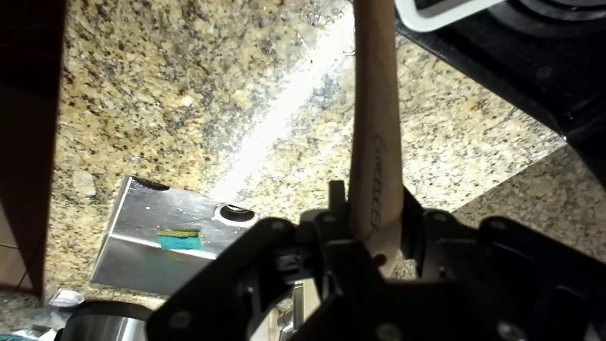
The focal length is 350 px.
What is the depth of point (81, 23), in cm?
34.2
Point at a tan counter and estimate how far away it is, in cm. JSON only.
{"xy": [189, 113], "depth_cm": 43.3}
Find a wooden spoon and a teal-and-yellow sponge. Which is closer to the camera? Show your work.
Wooden spoon: pixel (377, 104), depth ≈ 14.4 cm
Teal-and-yellow sponge: pixel (180, 240), depth ≈ 97.7 cm
Comparison: 14.4 < 97.7
Closer: wooden spoon
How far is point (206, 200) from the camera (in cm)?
86.0
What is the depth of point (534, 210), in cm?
49.8
